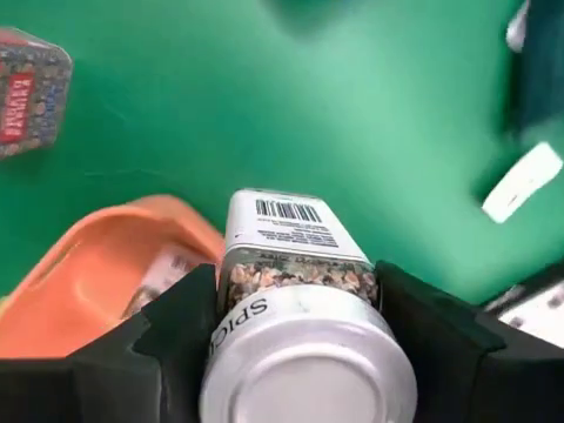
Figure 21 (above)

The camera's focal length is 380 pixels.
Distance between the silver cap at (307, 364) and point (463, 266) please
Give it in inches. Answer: 10.1
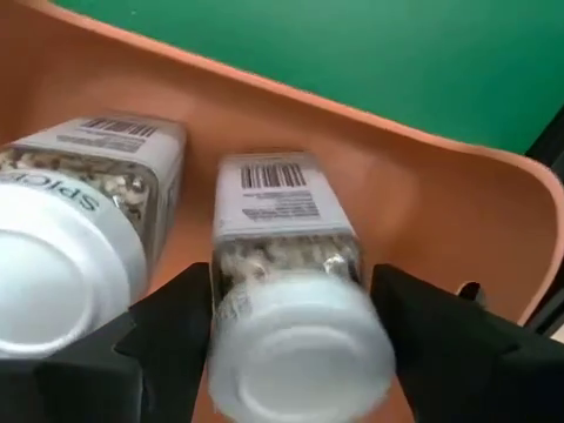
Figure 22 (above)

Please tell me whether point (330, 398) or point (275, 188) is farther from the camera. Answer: point (275, 188)
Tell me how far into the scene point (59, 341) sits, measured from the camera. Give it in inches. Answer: 3.2
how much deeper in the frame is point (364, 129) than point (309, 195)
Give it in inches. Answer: 2.3
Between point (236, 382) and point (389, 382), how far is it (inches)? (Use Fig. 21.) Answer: 1.2
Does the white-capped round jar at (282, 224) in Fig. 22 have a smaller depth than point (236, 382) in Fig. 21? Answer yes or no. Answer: no
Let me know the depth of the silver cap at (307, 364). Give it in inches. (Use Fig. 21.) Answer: 2.9
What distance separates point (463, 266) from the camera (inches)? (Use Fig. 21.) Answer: 11.6
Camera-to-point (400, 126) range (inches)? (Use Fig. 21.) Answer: 10.1
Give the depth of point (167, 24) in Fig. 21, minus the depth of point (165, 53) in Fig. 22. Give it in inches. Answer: 4.7
